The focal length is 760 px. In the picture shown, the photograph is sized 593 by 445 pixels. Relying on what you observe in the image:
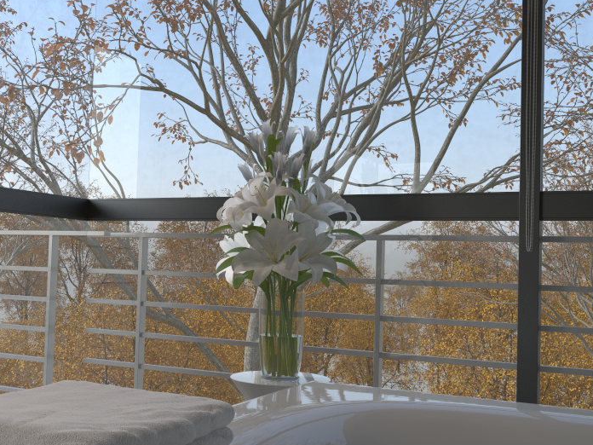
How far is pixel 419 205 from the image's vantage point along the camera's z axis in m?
2.61

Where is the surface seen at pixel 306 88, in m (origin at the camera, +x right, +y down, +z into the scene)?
(0.06, -0.90, 5.08)

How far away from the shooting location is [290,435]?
156 cm

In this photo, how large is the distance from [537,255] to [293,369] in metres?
0.86

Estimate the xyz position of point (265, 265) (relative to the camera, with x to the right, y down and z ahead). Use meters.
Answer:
(-0.09, 0.12, 2.16)

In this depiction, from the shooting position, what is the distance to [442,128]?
4606 millimetres

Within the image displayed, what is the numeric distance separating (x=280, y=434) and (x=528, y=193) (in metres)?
1.31

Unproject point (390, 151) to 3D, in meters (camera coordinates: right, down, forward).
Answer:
(0.57, -0.43, 4.66)

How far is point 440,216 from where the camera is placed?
258cm

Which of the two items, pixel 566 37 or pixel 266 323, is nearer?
pixel 266 323

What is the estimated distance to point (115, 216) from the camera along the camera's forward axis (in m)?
3.15

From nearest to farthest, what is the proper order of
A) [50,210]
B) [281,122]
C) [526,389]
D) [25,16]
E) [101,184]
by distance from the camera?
[526,389]
[50,210]
[25,16]
[101,184]
[281,122]

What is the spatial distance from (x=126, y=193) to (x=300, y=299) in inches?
147

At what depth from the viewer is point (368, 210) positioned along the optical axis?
8.81 feet

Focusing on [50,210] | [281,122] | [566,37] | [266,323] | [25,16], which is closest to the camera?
[266,323]

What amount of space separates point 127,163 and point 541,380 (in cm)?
4822

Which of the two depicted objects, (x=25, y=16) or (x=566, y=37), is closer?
(x=566, y=37)

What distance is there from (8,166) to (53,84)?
9594mm

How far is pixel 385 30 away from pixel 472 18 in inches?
330

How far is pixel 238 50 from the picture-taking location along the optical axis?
536cm

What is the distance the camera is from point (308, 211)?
88.2 inches

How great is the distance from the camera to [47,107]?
14744 mm

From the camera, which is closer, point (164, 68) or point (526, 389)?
point (526, 389)
